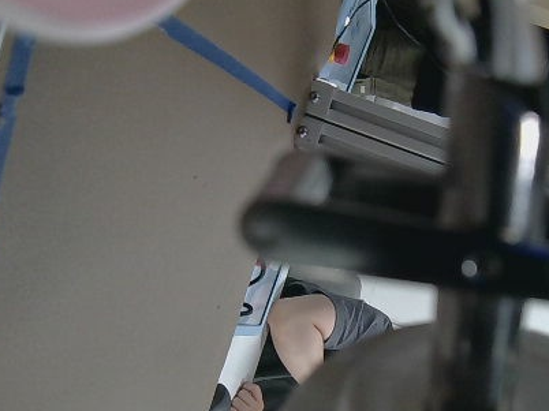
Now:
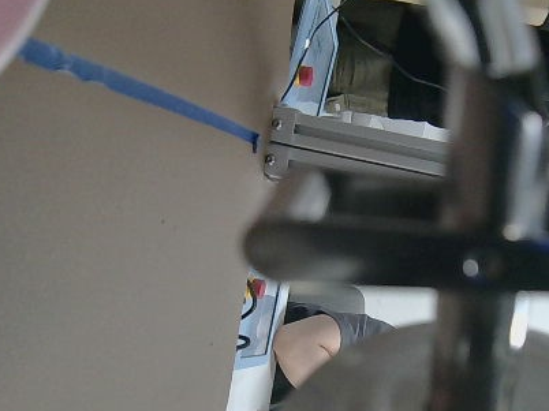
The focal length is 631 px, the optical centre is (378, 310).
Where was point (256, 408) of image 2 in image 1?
[241, 377]
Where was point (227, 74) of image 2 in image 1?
[276, 39]
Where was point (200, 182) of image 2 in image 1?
[233, 143]
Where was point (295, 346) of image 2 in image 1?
[289, 321]
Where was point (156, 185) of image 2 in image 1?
[194, 139]
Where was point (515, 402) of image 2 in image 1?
moved
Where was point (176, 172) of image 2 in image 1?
[214, 129]
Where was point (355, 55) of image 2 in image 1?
[388, 40]
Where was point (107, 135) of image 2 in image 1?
[158, 81]
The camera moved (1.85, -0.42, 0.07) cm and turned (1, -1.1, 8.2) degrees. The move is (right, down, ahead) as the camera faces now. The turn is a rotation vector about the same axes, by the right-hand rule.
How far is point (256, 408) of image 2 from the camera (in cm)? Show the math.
Same point in image 1: (241, 377)
Lens distortion: small
Without the rotation = (241, 377) rotated by (-1, 1.1, -8.2) degrees = (265, 406)
Shift in x = 265 - 256 = 9 px, too small to triangulate
Depth by eye ≈ 123.5 cm
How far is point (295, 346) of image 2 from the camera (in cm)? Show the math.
Same point in image 1: (289, 321)
Lens distortion: small
Without the rotation = (289, 321) rotated by (-1, 1.1, -8.2) degrees = (304, 344)
Shift in x = 304 - 295 = 9 px, too small to triangulate
Depth by eye ≈ 125.4 cm
